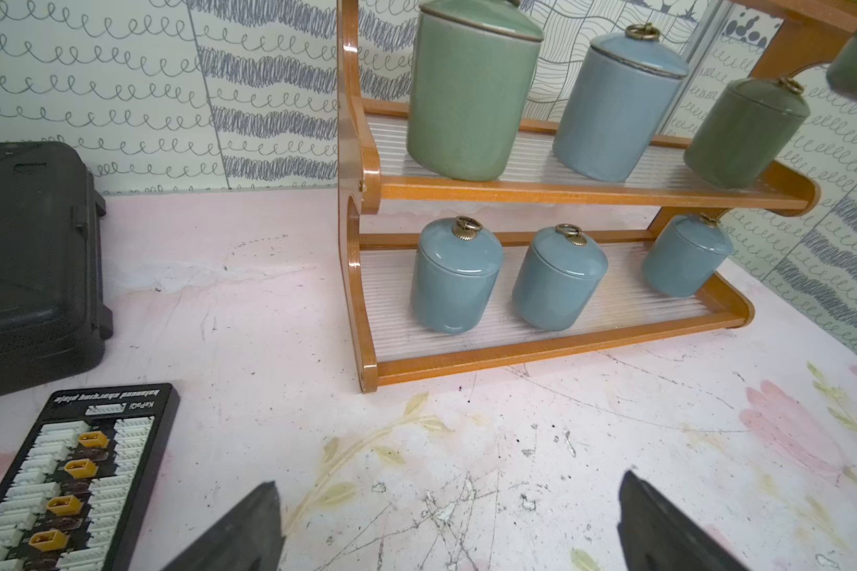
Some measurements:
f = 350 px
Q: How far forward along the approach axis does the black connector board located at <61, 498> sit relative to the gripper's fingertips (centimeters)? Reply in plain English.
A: Projected onto the approach axis, the distance from the fingertips to the black connector board located at <61, 498> comes to 6 centimeters.
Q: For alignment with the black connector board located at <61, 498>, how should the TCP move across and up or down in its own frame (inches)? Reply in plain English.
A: The alignment correction needed for the black connector board located at <61, 498> in the gripper's own frame is 8 inches left and 4 inches down.
